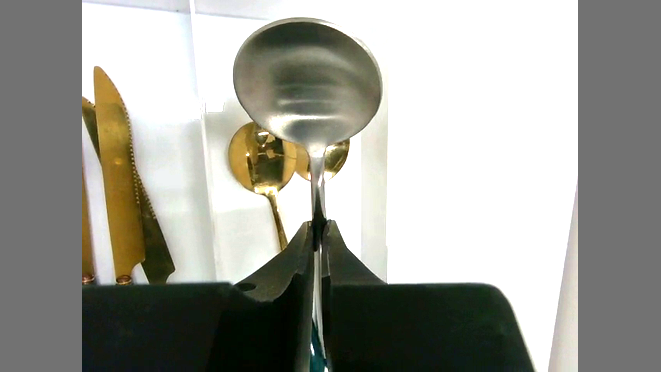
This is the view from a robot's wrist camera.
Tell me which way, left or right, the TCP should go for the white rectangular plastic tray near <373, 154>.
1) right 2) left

1

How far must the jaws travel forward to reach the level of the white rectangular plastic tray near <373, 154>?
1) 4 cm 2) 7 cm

2

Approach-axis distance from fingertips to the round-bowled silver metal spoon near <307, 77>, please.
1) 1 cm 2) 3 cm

2

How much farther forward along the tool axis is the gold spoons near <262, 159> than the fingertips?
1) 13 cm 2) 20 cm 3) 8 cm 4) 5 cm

4

